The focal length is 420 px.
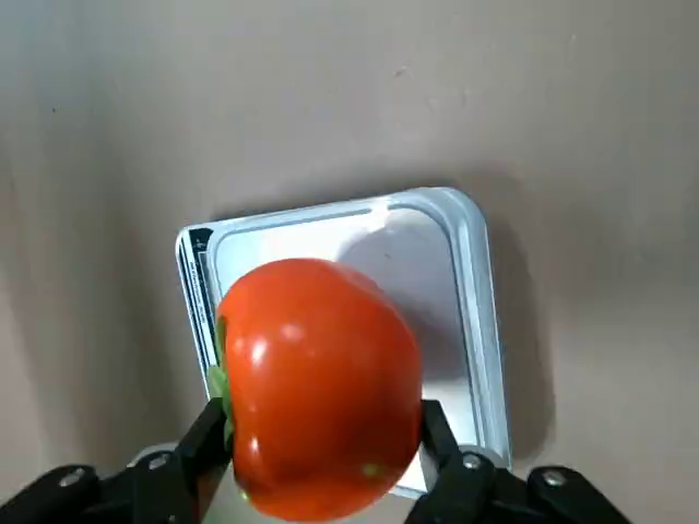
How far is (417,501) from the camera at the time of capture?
0.081m

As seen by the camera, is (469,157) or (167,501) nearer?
(167,501)

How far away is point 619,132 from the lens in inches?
6.15

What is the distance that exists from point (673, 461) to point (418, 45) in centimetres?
20.5

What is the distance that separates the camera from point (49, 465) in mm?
528

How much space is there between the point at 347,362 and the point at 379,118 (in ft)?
0.425

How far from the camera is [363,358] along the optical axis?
12.2 centimetres

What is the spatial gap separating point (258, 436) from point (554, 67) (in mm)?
169

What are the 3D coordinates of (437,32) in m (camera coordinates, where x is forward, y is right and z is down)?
(0.181, 0.037, -0.100)

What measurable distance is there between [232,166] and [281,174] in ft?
0.128

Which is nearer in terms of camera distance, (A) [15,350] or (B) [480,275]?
(B) [480,275]

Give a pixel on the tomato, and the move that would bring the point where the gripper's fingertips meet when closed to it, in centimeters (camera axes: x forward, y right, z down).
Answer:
(321,388), offset (-3.6, 0.0, -1.9)

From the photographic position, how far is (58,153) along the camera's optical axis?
0.360m

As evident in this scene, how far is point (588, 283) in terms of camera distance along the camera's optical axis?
0.173 m

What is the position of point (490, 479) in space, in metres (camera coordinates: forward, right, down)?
(0.097, 0.032, 0.050)

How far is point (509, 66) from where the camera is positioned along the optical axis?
0.558 ft

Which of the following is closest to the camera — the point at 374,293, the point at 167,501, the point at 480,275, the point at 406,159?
the point at 167,501

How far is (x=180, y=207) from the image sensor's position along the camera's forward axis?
293 mm
